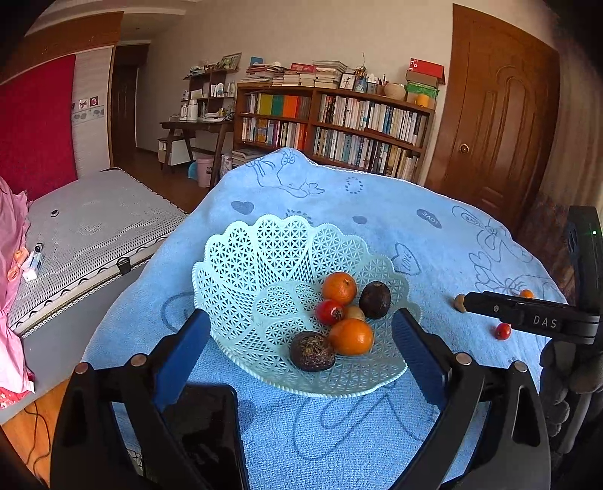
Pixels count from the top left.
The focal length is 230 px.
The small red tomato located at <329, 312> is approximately 2.8 centimetres in width.
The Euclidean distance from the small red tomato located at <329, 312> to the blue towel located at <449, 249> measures 33.4 centimetres.
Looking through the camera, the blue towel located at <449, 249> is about 39.8 centimetres away.
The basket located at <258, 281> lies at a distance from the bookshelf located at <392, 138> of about 138.7 centimetres.
